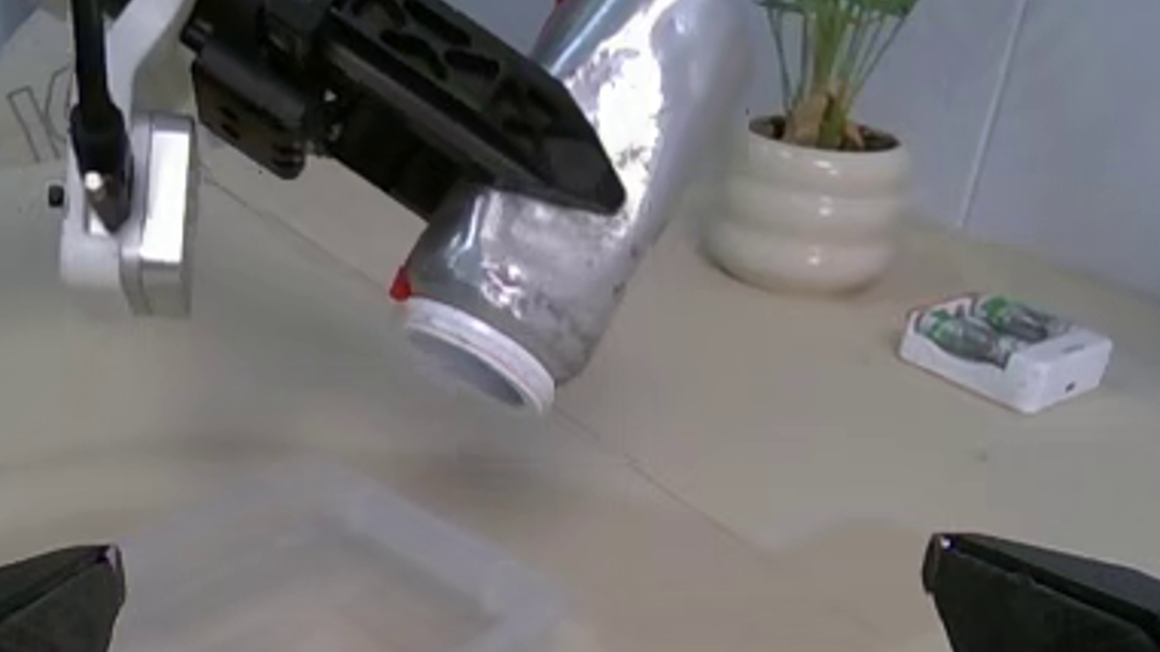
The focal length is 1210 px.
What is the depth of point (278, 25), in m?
0.290
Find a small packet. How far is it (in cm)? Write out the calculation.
Position in the image: (1003, 348)
Edges: (913, 311), (1095, 389)
Apparent size = √((1095 - 913)² + (389 - 311)²) = 198 px
Actual size ≈ 9.1 cm
Distance from the camera = focal length · actual size / apparent size = 1210 · 9.1 / 198 = 55.6 cm
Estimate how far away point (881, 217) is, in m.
0.632
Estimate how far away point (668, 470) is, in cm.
48.0
